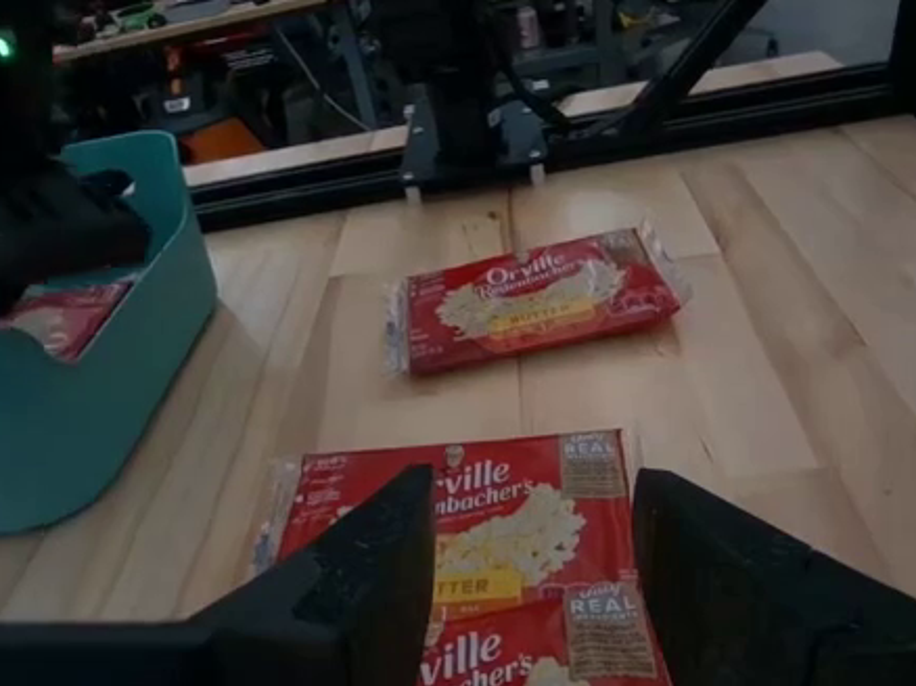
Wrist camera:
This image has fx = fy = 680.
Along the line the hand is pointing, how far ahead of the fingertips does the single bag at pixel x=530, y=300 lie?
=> I'd say 0.309 m.
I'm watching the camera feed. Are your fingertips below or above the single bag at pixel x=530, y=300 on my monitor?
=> The fingertips appear below the single bag at pixel x=530, y=300 in the image.
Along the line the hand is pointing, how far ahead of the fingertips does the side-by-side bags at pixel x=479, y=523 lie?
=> I'd say 0.158 m.
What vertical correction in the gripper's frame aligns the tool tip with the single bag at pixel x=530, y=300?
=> For the arm to point straight at the single bag at pixel x=530, y=300, its up/down shift in the tool frame is 0.038 m down.
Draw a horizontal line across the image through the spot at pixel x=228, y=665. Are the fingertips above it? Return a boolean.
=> True.
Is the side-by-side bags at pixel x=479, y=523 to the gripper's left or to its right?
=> The answer is left.
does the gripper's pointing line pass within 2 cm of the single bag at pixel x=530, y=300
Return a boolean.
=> False
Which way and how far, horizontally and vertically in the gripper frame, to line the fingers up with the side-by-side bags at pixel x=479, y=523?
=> Move the gripper 0.012 m left and 0.102 m down.
